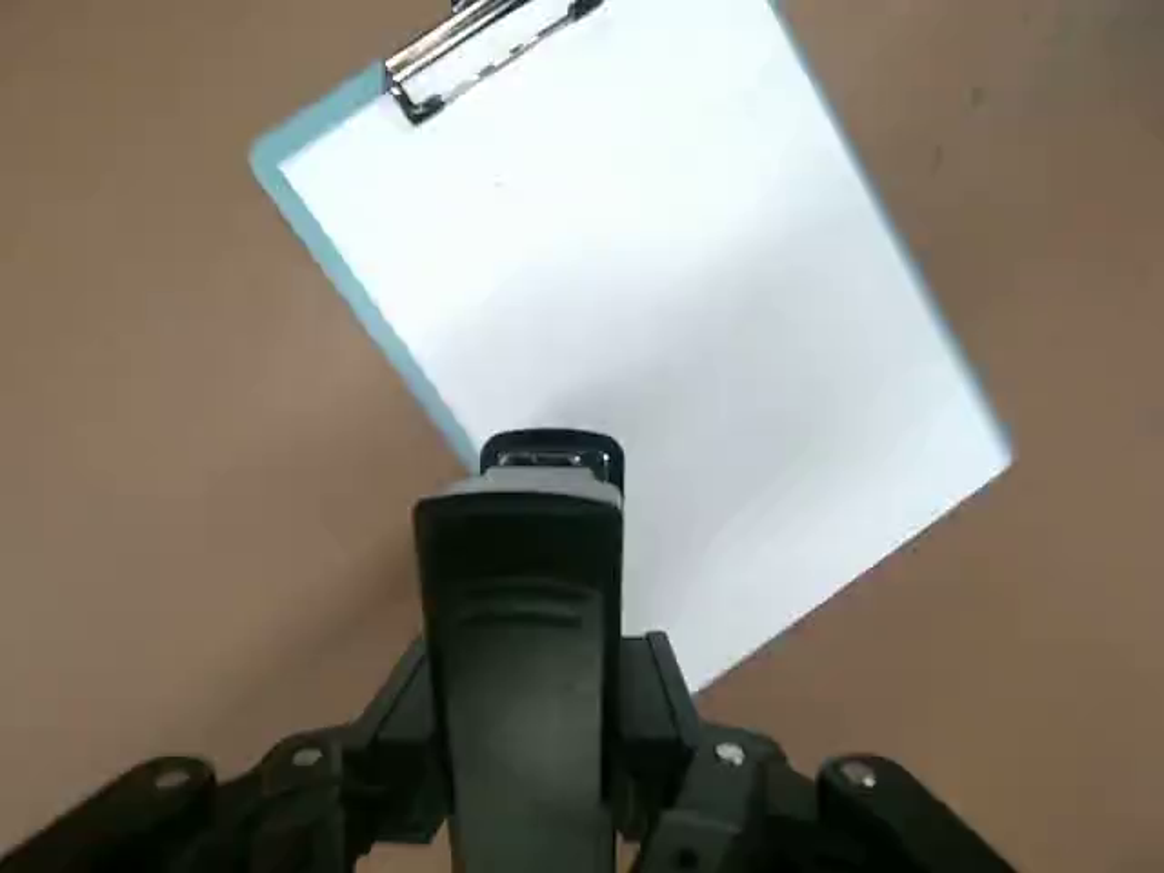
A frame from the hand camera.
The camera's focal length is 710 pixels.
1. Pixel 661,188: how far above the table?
Its height is 0 cm.
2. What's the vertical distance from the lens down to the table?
The camera is at 31 cm.
